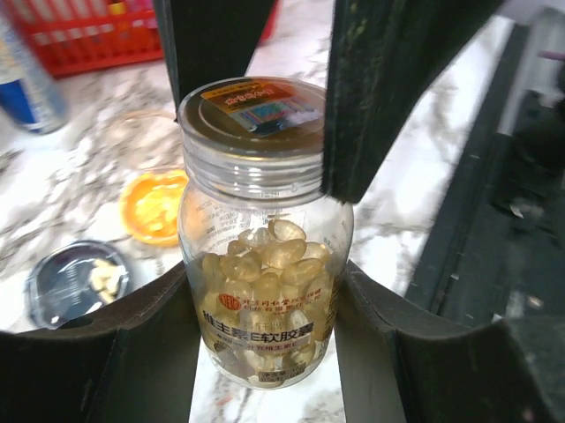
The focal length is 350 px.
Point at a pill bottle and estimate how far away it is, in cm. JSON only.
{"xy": [266, 240], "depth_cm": 8.3}
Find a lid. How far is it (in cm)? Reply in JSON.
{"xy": [85, 275], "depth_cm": 27.0}
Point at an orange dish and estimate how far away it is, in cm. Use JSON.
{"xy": [150, 202], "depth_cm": 31.1}
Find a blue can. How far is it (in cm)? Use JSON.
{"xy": [32, 100], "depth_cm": 30.1}
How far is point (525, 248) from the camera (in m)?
0.345
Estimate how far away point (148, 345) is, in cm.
8.2
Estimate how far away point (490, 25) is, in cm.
50.8
